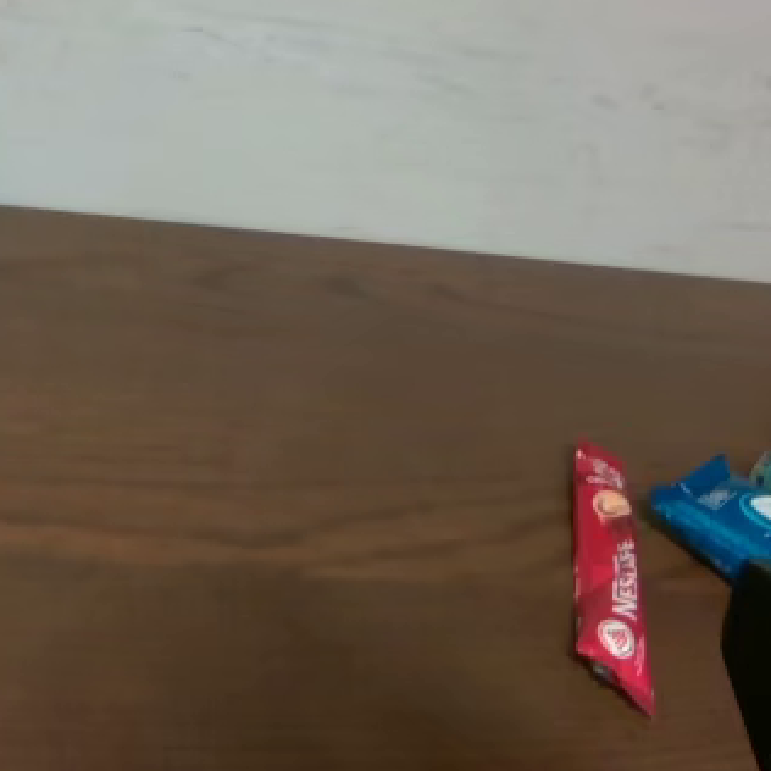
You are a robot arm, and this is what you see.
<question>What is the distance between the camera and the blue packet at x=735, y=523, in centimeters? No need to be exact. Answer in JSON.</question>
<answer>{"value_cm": 35}</answer>
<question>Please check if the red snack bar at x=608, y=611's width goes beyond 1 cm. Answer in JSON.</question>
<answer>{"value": true}</answer>
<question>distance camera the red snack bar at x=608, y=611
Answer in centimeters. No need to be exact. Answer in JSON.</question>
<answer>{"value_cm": 32}</answer>
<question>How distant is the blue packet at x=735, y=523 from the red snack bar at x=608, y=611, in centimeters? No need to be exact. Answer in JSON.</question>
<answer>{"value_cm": 8}</answer>
